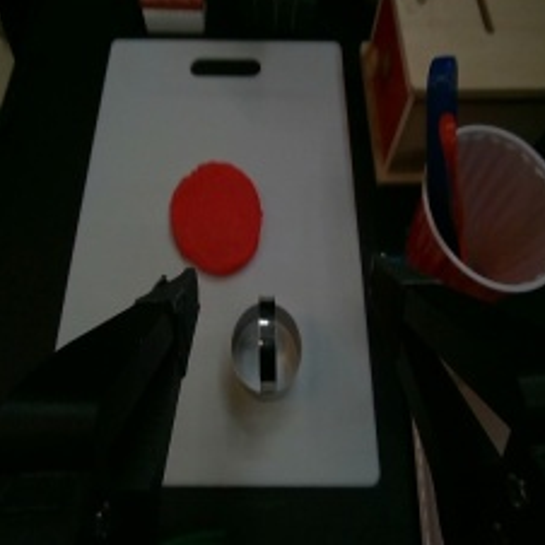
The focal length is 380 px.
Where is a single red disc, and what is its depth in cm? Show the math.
Position in the image: (218, 213)
Edge pixels: (170, 219), (261, 219)
Size in pixels = 261 − 170 = 91 px
True size ≈ 8.6 cm
Depth = focal length × true size / size in pixels = 380 × 8.6 / 91 = 35.9 cm
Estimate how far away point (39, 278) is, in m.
0.340
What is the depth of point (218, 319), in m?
0.332
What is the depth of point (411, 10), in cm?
32.8
